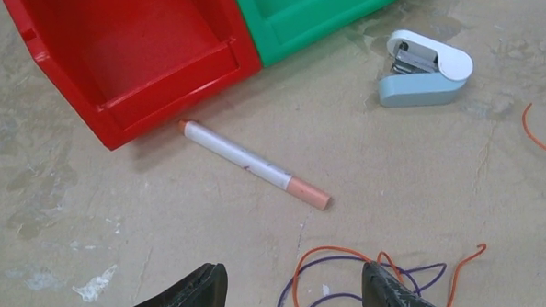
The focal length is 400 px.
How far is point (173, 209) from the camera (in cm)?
28.1
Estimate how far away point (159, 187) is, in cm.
28.4
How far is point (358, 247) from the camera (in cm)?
28.0
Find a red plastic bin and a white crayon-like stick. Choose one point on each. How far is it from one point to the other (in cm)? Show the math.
Red plastic bin: at (140, 44), depth ~ 31.0 cm
White crayon-like stick: at (197, 132), depth ~ 28.5 cm
Gap in the image plane ~ 9.1 cm
Depth gap = 31.0 - 28.5 = 2.5 cm
Distance = sqrt(gap in the image plane**2 + depth gap**2) = sqrt(9.1**2 + 2.5**2) = 9.4 cm
